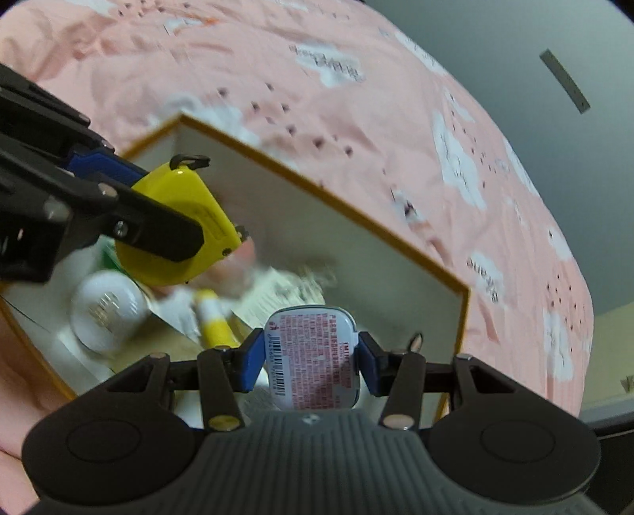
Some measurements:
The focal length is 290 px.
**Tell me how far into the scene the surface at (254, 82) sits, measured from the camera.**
The surface at (254, 82) sits 0.336 metres from the camera.

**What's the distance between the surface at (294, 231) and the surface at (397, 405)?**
distance from the surface at (294, 231) to the surface at (397, 405) is roughly 0.214 metres

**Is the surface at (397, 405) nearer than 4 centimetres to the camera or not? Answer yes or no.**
no

